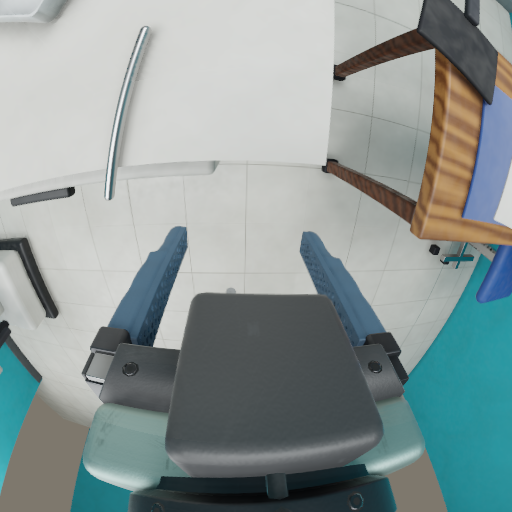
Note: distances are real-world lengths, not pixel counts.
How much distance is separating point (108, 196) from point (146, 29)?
0.131 meters

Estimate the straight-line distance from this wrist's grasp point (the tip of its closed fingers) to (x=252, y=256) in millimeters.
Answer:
1134

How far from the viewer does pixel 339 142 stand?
1015mm

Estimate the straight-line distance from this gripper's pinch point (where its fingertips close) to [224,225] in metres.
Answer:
1.053

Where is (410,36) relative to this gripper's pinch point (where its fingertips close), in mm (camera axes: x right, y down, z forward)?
(387, -526, 153)

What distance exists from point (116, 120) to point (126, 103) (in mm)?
14

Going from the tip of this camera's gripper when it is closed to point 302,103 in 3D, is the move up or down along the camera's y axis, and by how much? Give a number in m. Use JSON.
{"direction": "up", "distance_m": 0.097}

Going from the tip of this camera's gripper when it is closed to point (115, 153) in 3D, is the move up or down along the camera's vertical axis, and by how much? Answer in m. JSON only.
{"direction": "up", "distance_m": 0.064}

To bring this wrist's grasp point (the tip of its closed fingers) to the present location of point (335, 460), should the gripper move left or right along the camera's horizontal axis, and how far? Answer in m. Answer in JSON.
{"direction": "right", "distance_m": 0.020}

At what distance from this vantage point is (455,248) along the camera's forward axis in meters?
1.377

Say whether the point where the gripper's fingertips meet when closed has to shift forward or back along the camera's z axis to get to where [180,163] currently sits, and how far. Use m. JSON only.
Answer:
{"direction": "forward", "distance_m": 0.054}

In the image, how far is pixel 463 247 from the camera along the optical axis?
1184 millimetres

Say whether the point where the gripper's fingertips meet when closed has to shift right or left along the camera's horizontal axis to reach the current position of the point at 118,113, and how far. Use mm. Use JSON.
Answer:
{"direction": "left", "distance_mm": 89}

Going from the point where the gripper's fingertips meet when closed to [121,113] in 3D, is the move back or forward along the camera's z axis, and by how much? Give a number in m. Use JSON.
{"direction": "back", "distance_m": 0.038}

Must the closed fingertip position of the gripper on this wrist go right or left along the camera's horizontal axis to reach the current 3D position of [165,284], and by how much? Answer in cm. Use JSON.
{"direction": "left", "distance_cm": 3.6}

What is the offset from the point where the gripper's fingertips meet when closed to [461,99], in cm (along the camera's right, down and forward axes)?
(43.0, -30.9, 11.9)

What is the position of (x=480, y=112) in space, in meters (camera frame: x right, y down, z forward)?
(0.498, -0.318, 0.295)

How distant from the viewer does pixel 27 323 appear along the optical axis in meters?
1.122

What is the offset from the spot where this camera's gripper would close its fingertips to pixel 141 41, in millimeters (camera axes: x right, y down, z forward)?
(-70, -135, -64)
